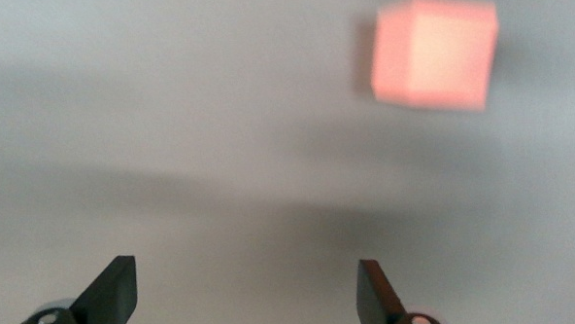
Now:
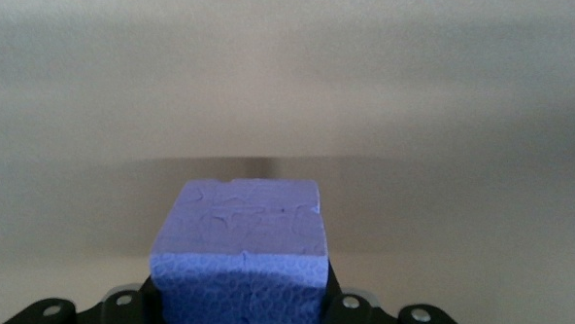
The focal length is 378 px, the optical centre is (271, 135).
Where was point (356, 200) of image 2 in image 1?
[341, 230]
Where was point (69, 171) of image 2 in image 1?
[151, 185]
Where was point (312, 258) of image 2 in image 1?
moved
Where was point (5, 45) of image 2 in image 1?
[135, 95]
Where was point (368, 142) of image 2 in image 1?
[353, 191]
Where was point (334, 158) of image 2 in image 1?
[331, 199]
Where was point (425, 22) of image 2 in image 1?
[395, 122]
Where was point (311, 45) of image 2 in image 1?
[327, 125]
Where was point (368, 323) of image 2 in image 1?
on the gripper
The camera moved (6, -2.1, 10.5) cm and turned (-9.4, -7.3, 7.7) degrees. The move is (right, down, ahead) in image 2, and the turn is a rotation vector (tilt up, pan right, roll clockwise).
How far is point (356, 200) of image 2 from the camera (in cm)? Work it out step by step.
In image 1: (341, 230)
Lens distortion: small
Corrected for the turn = (341, 230) rotated by (9.4, 7.3, -7.7) degrees = (398, 155)
Shift in y = 155 - 200 = -45 px
Pixels from centre = 155 - 135 = 20 px
Depth = (focal length · move down - pixels from centre · move ahead) / shift = (378 · (-2.1) - 20 · 10.5) / (-45) = (-793.8 - 210) / (-45) = -1003.8 / (-45) = 22.3 cm
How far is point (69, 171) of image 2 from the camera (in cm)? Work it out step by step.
In image 1: (151, 185)
Lens distortion: small
Corrected for the turn = (151, 185) rotated by (9.4, 7.3, -7.7) degrees = (206, 134)
Shift in x = 206 - 69 = 137 px
Pixels from centre = 206 - 271 = -65 px
Depth = (focal length · move right - pixels from centre · move ahead) / shift = (378 · 6 - (-65) · 10.5) / 137 = (2268 - (-682.5)) / 137 = 2950.5 / 137 = 21.5 cm
